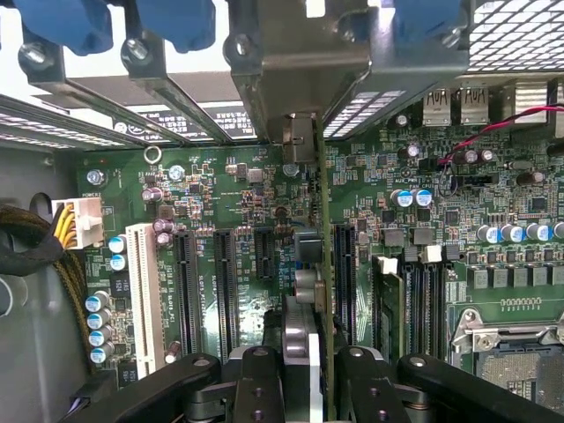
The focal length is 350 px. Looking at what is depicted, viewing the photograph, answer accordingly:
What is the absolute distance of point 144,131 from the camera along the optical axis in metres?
0.138

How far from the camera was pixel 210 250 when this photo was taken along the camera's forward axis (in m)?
0.181

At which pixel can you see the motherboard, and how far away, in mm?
[229, 185], 178 mm

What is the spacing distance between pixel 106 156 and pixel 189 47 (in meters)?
0.133

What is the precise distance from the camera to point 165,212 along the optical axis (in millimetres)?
177

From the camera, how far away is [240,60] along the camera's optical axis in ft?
0.227

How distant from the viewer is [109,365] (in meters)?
0.183

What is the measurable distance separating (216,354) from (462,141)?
17.0cm

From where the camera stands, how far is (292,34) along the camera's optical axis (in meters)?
0.067

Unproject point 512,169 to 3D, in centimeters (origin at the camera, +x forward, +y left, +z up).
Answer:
(17.9, -12.0, 2.4)

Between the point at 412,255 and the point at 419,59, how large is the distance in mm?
113

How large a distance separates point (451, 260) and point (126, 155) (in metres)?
0.168

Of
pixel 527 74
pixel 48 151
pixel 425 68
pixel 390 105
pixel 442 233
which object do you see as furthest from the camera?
pixel 442 233

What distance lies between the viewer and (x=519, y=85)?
14.7cm

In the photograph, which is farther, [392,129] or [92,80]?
[392,129]

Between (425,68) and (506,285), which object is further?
(506,285)

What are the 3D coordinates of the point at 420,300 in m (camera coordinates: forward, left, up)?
(0.182, -0.074, -0.045)

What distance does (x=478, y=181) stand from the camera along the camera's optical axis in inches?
6.79
